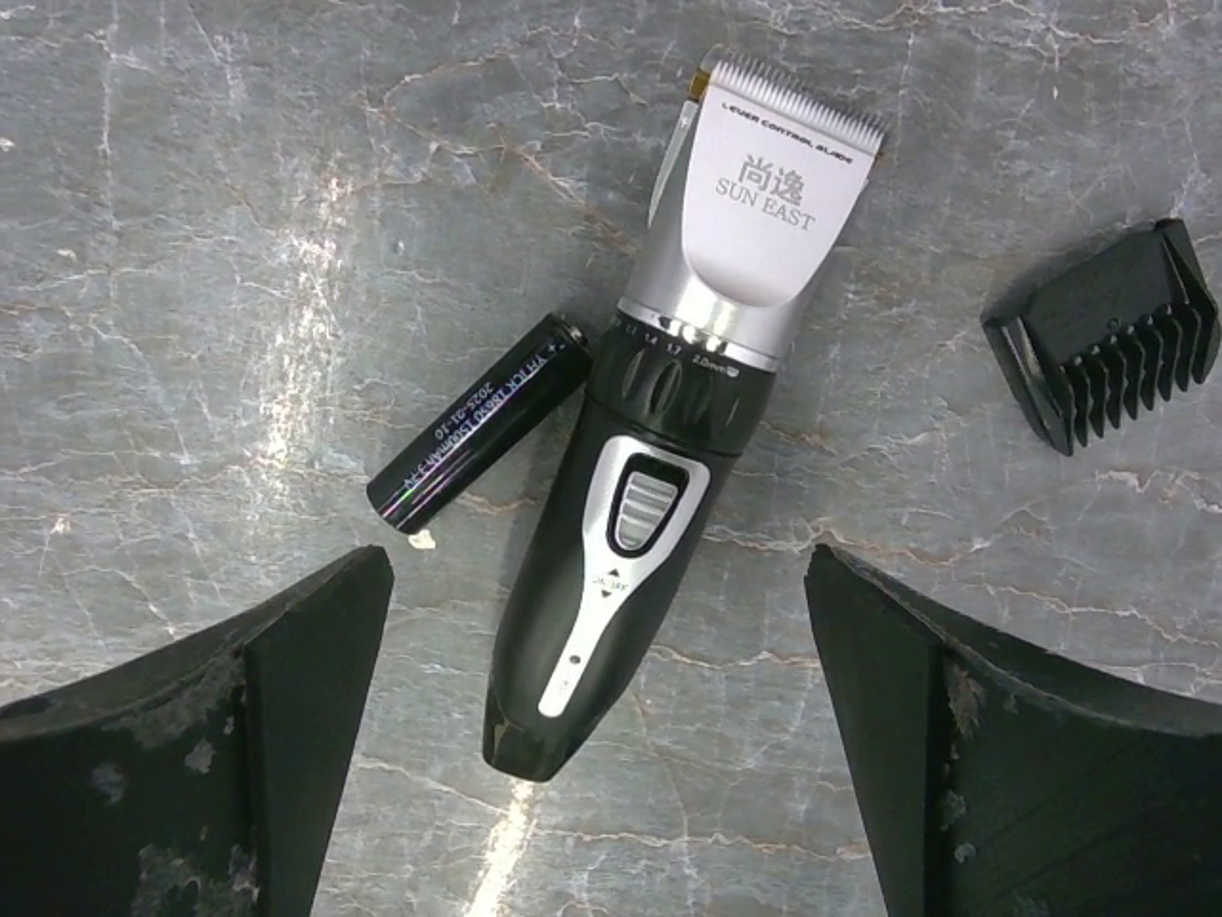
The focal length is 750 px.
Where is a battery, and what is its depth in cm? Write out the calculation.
Location: (480, 453)
Edge pixels: (382, 518), (583, 333)
Apparent span = sqrt((583 - 382)^2 + (518 - 333)^2) = 273 px
Real span ≈ 6.7 cm
Depth = focal length * real span / apparent span = 750 * 6.7 / 273 = 18.4 cm
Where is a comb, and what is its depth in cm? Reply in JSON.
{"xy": [1108, 331], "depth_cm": 18.5}
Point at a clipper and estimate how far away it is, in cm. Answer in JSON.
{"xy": [669, 423], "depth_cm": 15.8}
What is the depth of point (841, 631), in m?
0.131
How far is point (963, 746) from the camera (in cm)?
8.7
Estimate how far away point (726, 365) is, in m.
0.155
